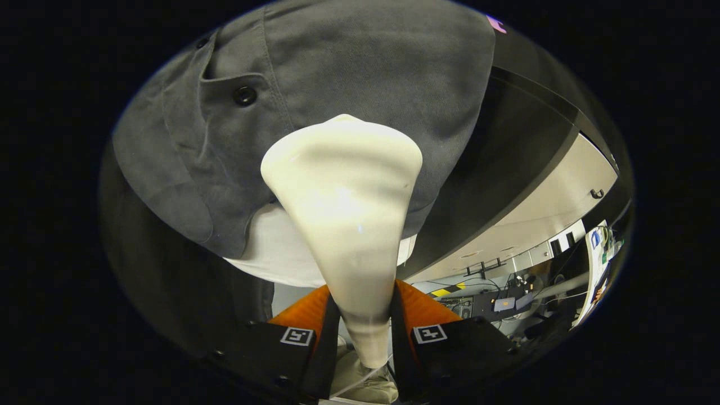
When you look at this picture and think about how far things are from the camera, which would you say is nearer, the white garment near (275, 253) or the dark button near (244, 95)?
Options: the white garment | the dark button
the dark button
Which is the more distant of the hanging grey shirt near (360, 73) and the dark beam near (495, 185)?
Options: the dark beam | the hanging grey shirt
the dark beam
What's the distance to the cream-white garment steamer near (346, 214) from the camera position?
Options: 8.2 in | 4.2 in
4.2 in
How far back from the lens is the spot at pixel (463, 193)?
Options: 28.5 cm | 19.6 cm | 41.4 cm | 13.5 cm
19.6 cm
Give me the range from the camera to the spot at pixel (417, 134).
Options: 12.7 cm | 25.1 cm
12.7 cm
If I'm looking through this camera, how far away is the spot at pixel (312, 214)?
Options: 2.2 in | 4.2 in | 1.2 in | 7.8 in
4.2 in
